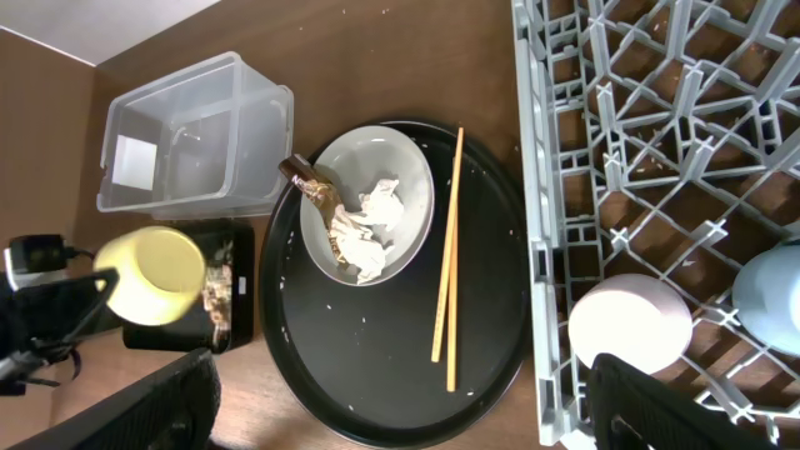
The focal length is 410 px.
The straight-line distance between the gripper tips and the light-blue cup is 10.5 in.
